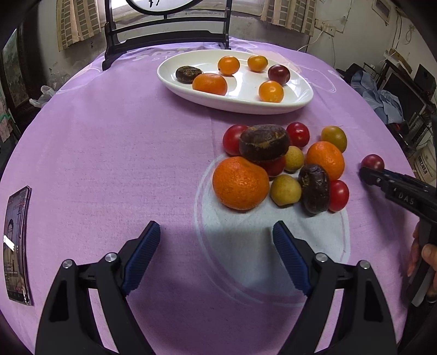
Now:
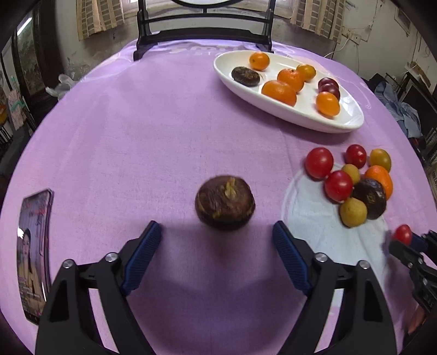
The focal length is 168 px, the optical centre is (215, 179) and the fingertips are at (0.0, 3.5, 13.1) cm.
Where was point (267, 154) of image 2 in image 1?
[191, 141]
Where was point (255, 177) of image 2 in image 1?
[176, 161]
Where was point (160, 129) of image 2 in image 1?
[107, 130]
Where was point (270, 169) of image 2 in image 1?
[192, 153]
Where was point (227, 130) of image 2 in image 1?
[160, 124]
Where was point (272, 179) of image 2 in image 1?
[192, 162]
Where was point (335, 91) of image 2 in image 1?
[286, 77]
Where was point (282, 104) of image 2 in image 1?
[209, 94]
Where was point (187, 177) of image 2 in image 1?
[120, 165]
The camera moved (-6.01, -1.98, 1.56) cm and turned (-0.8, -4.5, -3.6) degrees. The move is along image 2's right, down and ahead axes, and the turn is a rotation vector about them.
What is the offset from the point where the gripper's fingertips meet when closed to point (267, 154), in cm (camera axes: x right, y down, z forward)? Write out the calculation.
In image 1: (191, 141)
Lens distortion: small
Corrected for the turn = (191, 141) rotated by (0.8, 4.5, 3.6) degrees = (207, 138)
Parallax in x = 207 - 267 = -60 px
Pixels from centre = 207 - 215 = -8 px
Depth = (focal length × move right - pixels from centre × move ahead) / parallax = (168 × (-6.01) - (-8) × 1.56) / (-60) = (-1009.68 - (-12.48)) / (-60) = -997.2 / (-60) = 16.6 cm
Right of the camera ≈ 5.3 cm
Down from the camera ≈ -2.6 cm
From the fingertips = (right, down, depth) - fingertips = (5.3, -2.6, 16.6) - (0.0, 3.5, 13.1) = (5.3, -6.1, 3.5) cm
If I closed now, would that point be between the fingertips? no
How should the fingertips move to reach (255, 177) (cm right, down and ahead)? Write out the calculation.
In image 1: (176, 161)
Lens distortion: small
Corrected for the turn = (176, 161) rotated by (0.8, 4.5, 3.6) degrees = (191, 157)
Parallax in x = 191 - 255 = -64 px
Pixels from centre = 191 - 215 = -24 px
Depth = (focal length × move right - pixels from centre × move ahead) / parallax = (168 × (-6.01) - (-24) × 1.56) / (-64) = (-1009.68 - (-37.44)) / (-64) = -972.24 / (-64) = 15.2 cm
Right of the camera = (x - centre x) × depth / focal length = (255 - 215) × 15.2 / 168 = 3.6 cm
Down from the camera = (y - centre y) × depth / focal length = (177 - 179) × 15.2 / 168 = -0.2 cm
From the fingertips = (right, down, depth) - fingertips = (3.6, -0.2, 15.2) - (0.0, 3.5, 13.1) = (3.6, -3.7, 2.1) cm
If I closed now, would that point be between the fingertips? no
